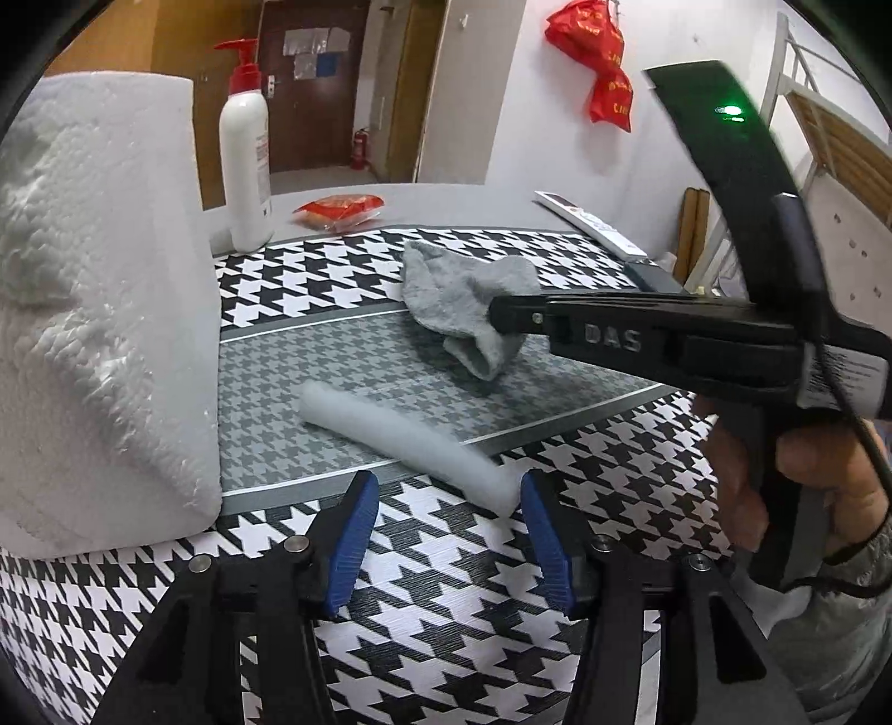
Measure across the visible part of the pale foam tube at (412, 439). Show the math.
Actual span ≈ 1.9 cm
Edges: (402, 461), (420, 423)
Apparent span = sqrt((420 - 402)^2 + (461 - 423)^2) = 42 px
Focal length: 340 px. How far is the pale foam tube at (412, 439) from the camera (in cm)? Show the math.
Distance from the camera = focal length * actual span / apparent span = 340 * 1.9 / 42 = 15.4 cm
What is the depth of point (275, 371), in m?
0.172
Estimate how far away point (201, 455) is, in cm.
11.4
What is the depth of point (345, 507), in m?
0.096
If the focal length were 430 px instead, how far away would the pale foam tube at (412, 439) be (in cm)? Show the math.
Distance from the camera = focal length * actual span / apparent span = 430 * 1.9 / 42 = 19.5 cm
